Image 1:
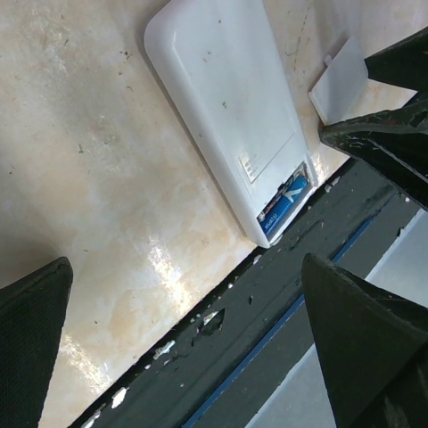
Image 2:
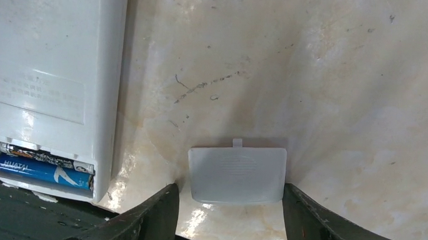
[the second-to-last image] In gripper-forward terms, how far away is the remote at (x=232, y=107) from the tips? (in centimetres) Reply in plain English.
About 5.6 centimeters, forward only.
